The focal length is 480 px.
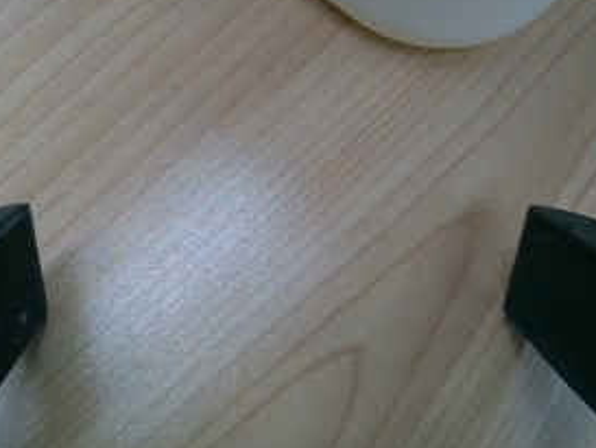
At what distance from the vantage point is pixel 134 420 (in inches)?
3.56

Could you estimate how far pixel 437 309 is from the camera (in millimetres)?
107

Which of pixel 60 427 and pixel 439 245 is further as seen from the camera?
pixel 439 245

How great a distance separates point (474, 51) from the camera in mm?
137

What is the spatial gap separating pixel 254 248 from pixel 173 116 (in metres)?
0.041

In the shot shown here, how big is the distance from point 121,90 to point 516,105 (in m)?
0.104

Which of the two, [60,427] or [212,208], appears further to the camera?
[212,208]

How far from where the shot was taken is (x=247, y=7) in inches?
5.33

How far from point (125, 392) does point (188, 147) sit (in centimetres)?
5.9

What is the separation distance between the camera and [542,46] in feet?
0.459

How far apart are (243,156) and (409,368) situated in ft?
0.201

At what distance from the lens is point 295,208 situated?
112 mm

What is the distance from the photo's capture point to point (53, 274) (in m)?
0.100

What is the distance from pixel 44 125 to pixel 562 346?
0.120 meters

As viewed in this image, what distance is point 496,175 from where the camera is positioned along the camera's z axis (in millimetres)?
122

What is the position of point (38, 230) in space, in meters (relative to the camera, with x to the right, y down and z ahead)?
(-0.060, 0.001, 0.103)

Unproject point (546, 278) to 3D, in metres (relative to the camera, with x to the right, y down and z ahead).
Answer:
(0.041, 0.009, 0.084)

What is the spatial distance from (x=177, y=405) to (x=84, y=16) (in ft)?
0.355

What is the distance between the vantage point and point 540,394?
10.2cm

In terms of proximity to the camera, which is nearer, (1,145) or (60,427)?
(60,427)

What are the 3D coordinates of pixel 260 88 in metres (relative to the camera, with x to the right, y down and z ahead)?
(-0.010, -0.036, 0.125)
